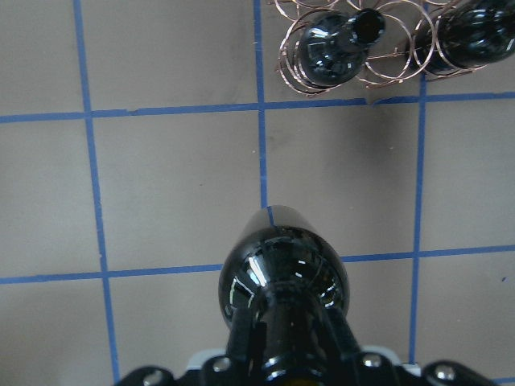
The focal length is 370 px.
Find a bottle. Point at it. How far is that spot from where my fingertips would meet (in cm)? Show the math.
Where the fingertips would meet: at (287, 330), depth ~ 16.0 cm
Bottle: at (333, 64), depth ~ 35.7 cm
Forward = object depth - fingertip depth = 35.7 - 16.0 = 19.7 cm
Right of the fingertips ~ 5.8 cm
Down from the fingertips ~ -18.1 cm
Straight-line distance = sqrt(forward**2 + right**2 + down**2) = sqrt(19.7**2 + 5.8**2 + (-18.1)**2) = 27.4 cm
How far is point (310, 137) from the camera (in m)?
0.54
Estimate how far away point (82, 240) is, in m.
0.55
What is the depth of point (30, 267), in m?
0.56
